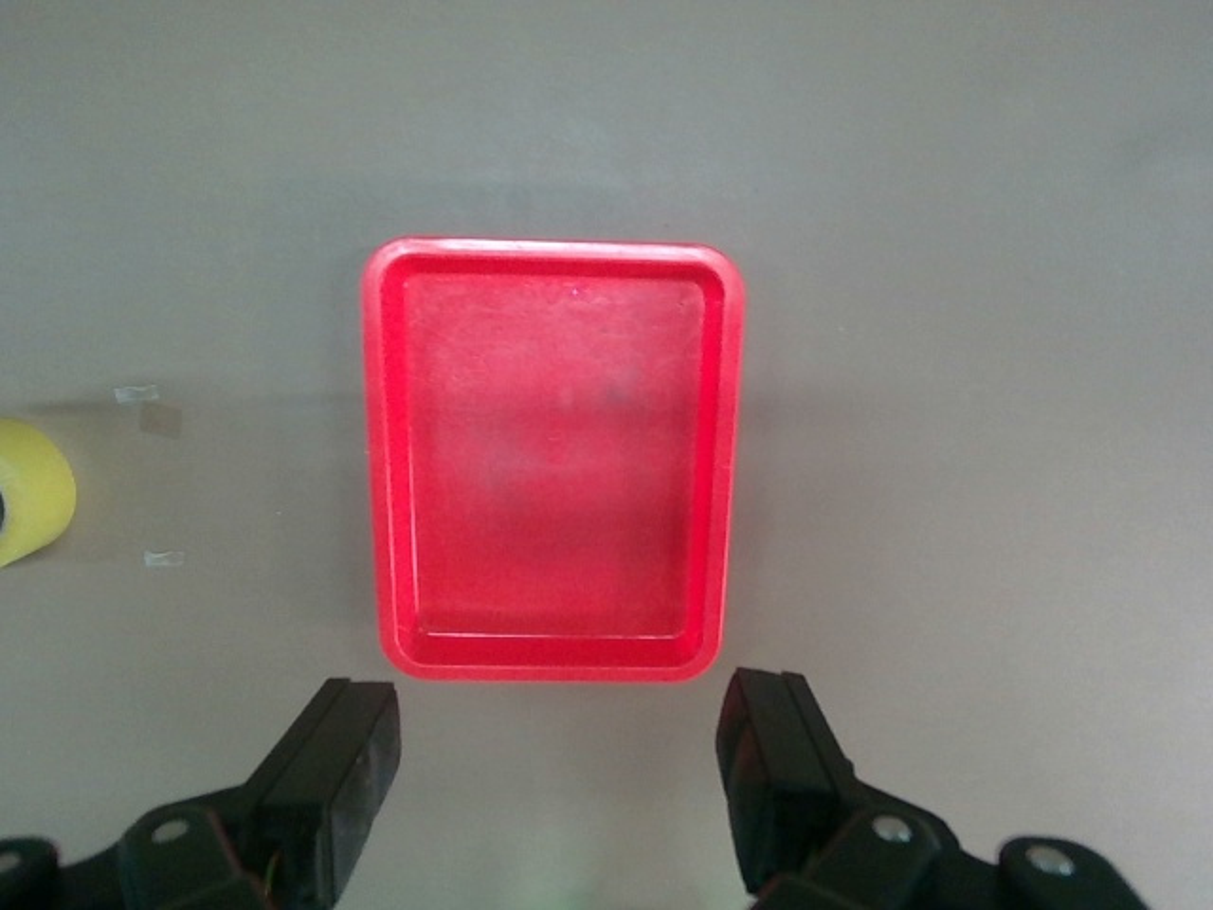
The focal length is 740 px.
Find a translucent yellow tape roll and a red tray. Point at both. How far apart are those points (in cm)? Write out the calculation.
Translucent yellow tape roll: pixel (35, 473), depth ≈ 52.3 cm
Red tray: pixel (554, 380), depth ≈ 55.0 cm
Difference across the image ≈ 37.9 cm
Depth difference = 55.0 - 52.3 = 2.7 cm
Distance = sqrt(difference across the image^2 + depth difference^2) = sqrt(37.9^2 + 2.7^2) = 38.0 cm
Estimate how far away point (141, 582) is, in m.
0.581
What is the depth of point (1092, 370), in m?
0.559
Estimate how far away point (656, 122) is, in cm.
50.9
